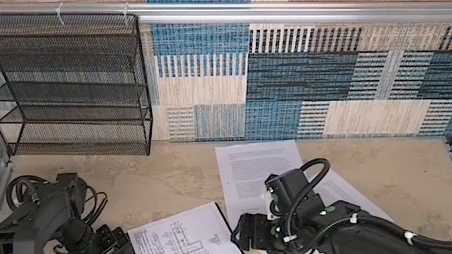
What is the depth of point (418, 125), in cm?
124.7
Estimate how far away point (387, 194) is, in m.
1.129
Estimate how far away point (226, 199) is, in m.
1.116
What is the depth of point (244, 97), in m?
1.172
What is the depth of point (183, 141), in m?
1.263
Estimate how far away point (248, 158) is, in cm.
120.7
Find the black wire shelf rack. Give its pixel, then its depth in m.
(54, 85), 1.131 m
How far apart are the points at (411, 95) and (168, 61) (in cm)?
60.4
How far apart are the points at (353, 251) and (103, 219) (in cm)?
61.9
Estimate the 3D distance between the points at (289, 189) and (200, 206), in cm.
38.8
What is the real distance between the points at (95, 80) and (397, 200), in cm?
76.7
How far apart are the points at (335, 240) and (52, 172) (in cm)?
78.2
